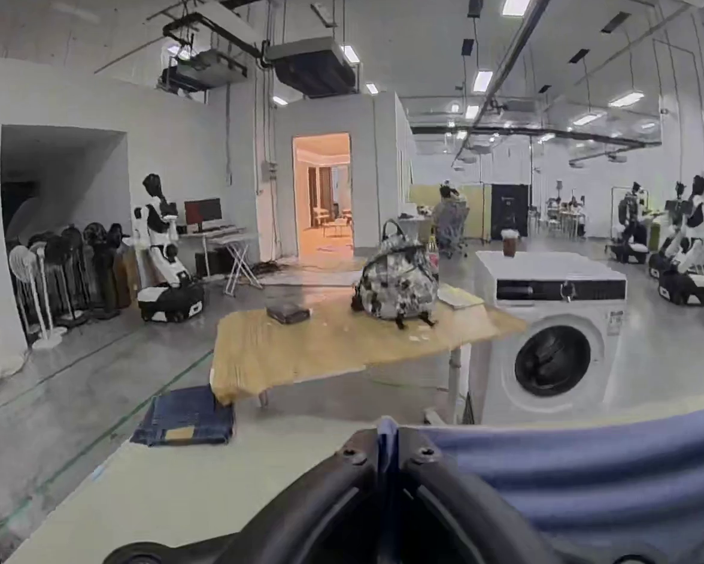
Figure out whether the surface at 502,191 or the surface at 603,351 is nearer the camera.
The surface at 603,351.
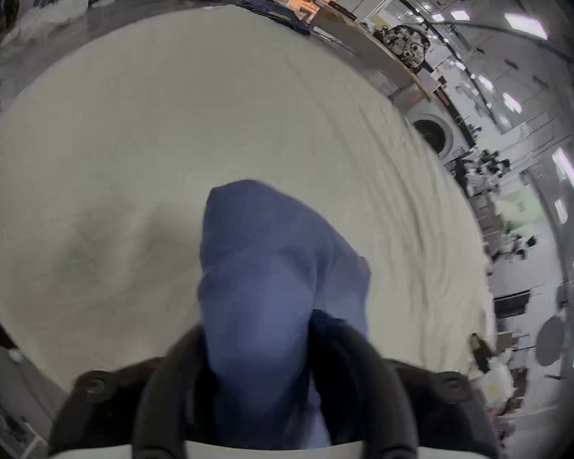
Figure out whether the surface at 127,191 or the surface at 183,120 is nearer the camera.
The surface at 127,191.
